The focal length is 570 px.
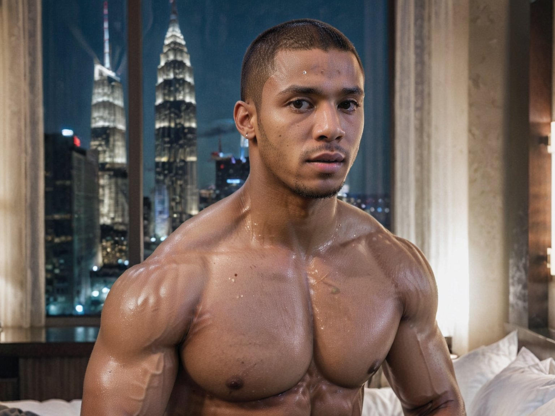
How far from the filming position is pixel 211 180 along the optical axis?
3.56m

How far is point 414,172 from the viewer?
3129 millimetres

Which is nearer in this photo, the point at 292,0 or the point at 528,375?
the point at 528,375

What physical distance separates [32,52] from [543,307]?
2903mm

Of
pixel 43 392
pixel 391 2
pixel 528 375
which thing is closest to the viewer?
pixel 528 375

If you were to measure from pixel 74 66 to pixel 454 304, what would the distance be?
2.60 m

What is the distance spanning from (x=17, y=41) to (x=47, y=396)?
6.25 ft

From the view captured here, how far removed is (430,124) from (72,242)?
2.21 meters

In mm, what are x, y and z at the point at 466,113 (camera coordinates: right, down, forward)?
(976, -490, 2924)

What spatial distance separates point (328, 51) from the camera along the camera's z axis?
906 mm

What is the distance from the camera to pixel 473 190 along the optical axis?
290cm

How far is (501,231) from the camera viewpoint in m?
2.88

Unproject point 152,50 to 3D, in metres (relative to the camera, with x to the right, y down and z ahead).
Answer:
(-0.77, -0.97, 3.50)

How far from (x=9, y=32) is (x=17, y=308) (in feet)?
4.98

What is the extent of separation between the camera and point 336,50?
36.0 inches

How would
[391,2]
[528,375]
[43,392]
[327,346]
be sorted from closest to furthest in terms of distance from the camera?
[327,346] < [528,375] < [43,392] < [391,2]

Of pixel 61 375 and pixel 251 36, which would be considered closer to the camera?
pixel 61 375

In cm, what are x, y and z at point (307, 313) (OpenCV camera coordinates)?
(5, 18, 98)

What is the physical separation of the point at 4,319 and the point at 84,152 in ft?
3.45

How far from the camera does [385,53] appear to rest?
11.2ft

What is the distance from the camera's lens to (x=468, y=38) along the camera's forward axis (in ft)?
9.74

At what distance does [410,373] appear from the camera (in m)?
1.07

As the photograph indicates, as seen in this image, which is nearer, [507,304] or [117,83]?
[507,304]
